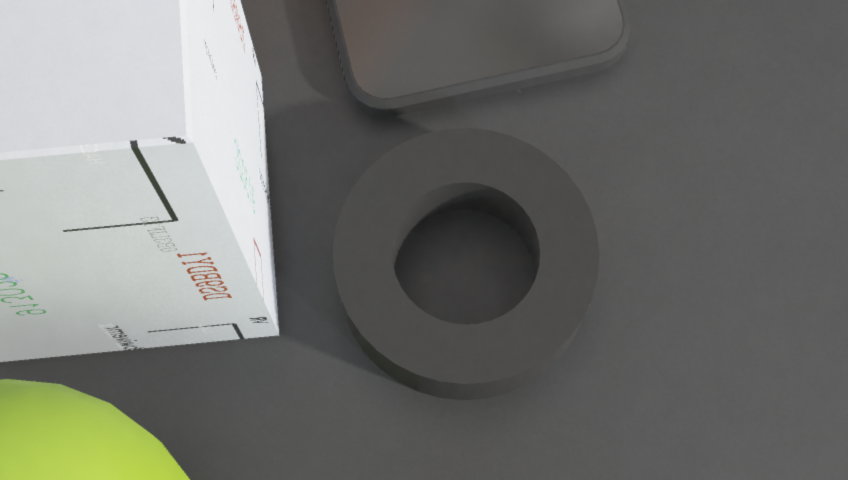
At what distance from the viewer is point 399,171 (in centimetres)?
30.8

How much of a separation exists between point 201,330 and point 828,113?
15.5cm

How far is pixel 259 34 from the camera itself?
0.338 meters

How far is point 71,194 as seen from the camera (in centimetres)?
21.5

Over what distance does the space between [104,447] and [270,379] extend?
68 mm

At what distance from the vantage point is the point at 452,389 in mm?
301

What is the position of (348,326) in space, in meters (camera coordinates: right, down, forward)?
(-0.017, 0.020, 0.317)

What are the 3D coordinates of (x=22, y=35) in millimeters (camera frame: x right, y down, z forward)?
(-58, -30, 203)

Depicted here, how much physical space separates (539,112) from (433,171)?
38mm

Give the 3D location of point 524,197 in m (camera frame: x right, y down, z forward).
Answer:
(0.022, -0.009, 0.306)

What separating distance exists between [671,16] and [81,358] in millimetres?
161

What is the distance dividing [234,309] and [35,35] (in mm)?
99

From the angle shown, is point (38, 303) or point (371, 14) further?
point (371, 14)

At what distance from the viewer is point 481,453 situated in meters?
0.309

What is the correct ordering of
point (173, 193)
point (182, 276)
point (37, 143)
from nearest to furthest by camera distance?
point (37, 143)
point (173, 193)
point (182, 276)

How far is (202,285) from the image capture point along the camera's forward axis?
270 millimetres

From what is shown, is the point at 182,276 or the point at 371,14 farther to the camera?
the point at 371,14

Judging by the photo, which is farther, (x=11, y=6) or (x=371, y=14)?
(x=371, y=14)

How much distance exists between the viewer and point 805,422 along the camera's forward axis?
1.019 feet

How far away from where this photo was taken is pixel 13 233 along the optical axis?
0.753ft

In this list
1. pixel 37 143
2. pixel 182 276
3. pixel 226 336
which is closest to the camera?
pixel 37 143

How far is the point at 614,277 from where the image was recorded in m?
0.320

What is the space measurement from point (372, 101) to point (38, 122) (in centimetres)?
13.4
